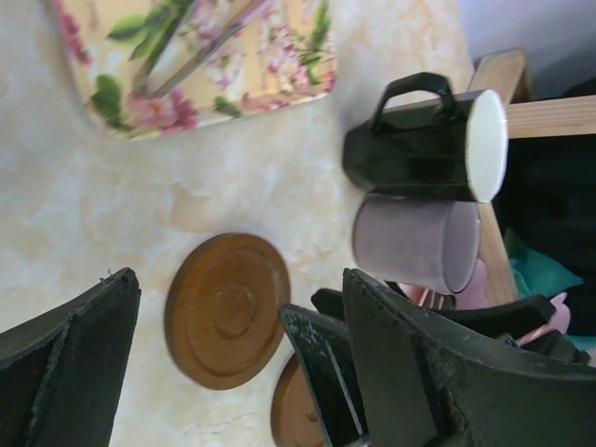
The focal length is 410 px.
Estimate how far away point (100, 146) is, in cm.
21.9
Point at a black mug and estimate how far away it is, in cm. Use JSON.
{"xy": [426, 150], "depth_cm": 30.0}
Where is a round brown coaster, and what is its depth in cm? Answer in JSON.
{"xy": [229, 290], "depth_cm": 28.0}
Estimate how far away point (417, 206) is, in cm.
34.8
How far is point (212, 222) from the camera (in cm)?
27.5
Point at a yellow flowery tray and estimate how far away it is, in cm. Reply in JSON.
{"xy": [270, 71], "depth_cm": 29.6}
